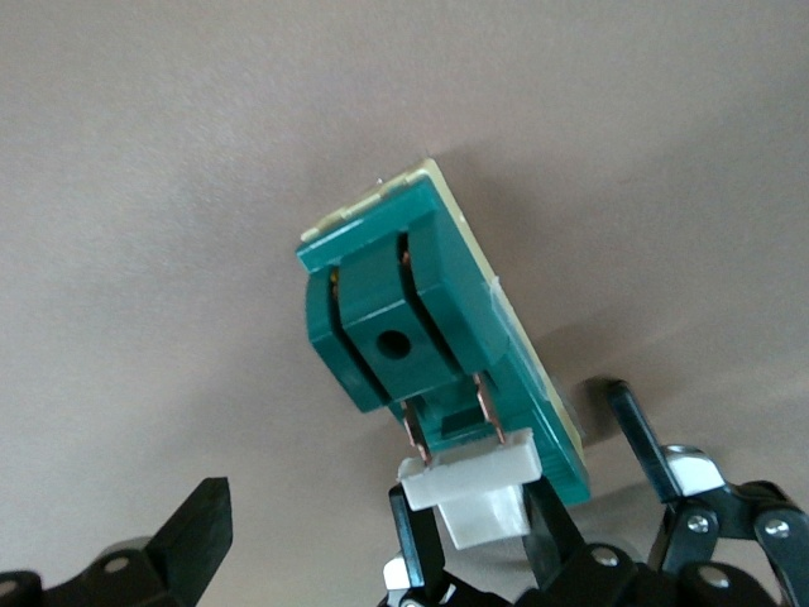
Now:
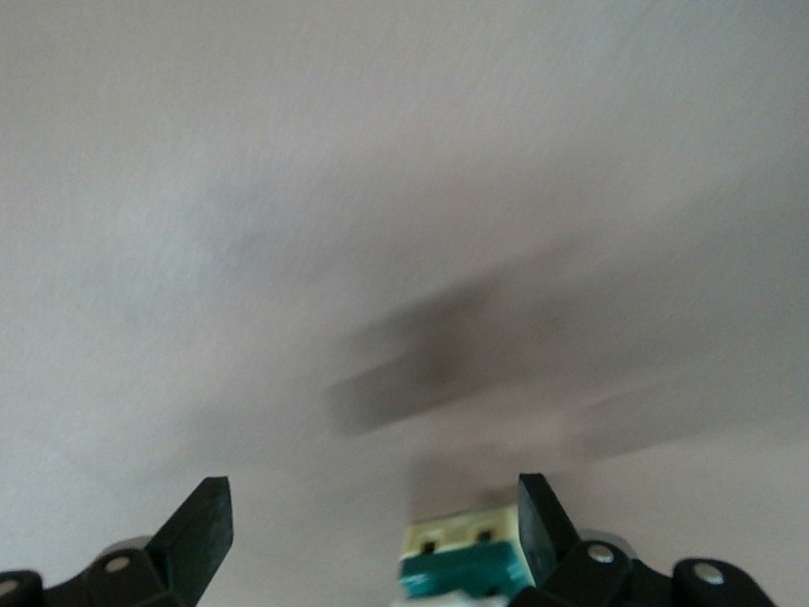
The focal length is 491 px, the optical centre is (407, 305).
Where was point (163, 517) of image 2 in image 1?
[33, 287]
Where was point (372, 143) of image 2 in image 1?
out of view
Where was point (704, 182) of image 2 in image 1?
out of view
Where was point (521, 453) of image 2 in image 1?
[430, 66]
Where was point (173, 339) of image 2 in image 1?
out of view
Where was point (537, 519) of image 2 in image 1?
on the gripper
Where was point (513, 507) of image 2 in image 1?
[433, 156]
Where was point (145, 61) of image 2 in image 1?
out of view
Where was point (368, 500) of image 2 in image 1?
[260, 192]
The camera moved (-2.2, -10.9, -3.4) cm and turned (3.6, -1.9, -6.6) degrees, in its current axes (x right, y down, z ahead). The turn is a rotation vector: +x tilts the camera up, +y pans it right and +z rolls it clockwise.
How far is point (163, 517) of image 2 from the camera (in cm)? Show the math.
Match in image 1: (33, 287)
Lens distortion: small
Corrected for the turn = (33, 287) rotated by (-3.6, 1.9, 6.6) degrees = (62, 277)
Parallax in y = 277 - 517 = -240 px
Pixels from centre = 277 - 305 = -28 px
Depth = (focal length · move down - pixels from centre · move ahead) / parallax = (491 · (-10.9) - (-28) · (-3.4)) / (-240) = (-5351.9 - 95.2) / (-240) = -5447.1 / (-240) = 22.7 cm
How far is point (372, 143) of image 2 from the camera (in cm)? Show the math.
Match in image 1: out of view, so can't triangulate
Depth ≈ 14.3 cm
